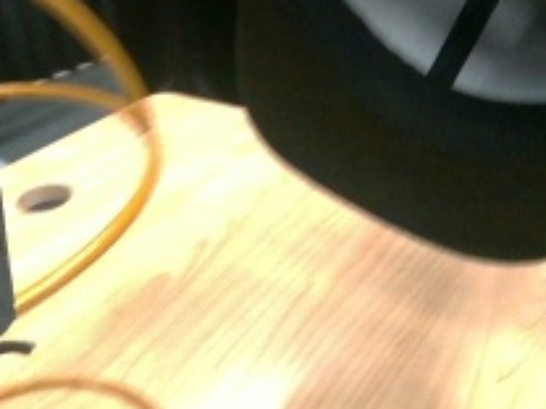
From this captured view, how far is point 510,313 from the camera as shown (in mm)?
372

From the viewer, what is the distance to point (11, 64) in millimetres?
2223

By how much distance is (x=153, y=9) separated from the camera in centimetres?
150.5

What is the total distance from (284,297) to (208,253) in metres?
0.076

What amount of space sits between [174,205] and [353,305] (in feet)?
0.609

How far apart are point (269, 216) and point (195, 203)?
67 mm

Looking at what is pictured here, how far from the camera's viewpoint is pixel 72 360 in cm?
34.1

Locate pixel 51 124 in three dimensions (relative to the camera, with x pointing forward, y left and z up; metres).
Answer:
(2.135, 0.859, 0.310)

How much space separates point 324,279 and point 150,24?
131.8 centimetres

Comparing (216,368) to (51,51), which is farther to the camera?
(51,51)

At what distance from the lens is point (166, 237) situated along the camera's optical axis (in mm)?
448

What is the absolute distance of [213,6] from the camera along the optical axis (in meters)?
1.548

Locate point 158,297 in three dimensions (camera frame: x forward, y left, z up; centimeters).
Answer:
(38.8, 7.9, -6.4)

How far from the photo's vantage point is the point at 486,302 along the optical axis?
380 mm

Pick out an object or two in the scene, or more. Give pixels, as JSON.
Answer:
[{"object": "cap", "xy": [460, 69]}]

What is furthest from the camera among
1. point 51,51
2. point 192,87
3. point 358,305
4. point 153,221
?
point 51,51

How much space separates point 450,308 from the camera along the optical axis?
1.237 ft

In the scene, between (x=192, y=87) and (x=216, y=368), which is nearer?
(x=216, y=368)
